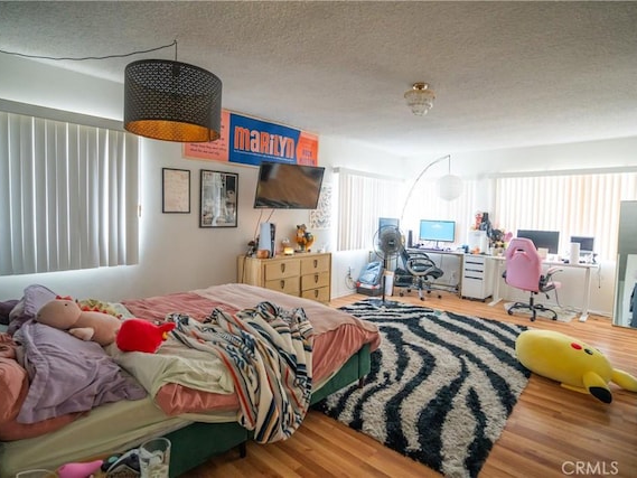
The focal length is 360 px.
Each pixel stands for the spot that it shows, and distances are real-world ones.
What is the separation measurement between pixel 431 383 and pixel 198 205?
9.33ft

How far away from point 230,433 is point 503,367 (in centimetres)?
243

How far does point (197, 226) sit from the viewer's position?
384cm

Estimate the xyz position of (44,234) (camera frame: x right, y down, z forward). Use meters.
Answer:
(-2.15, -0.04, 2.81)

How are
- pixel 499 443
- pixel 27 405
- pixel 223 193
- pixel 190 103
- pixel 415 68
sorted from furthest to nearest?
pixel 223 193, pixel 415 68, pixel 499 443, pixel 190 103, pixel 27 405

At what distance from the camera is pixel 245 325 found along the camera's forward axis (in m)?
2.09

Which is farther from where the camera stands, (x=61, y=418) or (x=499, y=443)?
(x=499, y=443)

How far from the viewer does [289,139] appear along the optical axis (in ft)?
15.3

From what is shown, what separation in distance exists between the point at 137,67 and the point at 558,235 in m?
5.53

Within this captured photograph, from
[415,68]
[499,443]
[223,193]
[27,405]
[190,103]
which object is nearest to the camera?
[27,405]

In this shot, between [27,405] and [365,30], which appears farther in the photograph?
[365,30]

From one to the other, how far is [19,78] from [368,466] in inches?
141

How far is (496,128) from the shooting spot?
4.35 metres

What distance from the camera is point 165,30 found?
2199 mm

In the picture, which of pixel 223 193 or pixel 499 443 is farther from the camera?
pixel 223 193

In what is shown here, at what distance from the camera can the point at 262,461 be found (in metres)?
1.92

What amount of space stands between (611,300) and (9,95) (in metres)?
6.93

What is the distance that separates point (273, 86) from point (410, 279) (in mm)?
3971

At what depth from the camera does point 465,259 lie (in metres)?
5.62

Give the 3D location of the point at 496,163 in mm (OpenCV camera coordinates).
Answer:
(2921, -1231, 5782)

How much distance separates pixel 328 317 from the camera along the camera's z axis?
248 cm

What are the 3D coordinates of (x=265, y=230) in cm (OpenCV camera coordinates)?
(-62, -11, 420)

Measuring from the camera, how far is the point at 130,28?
2.18 meters
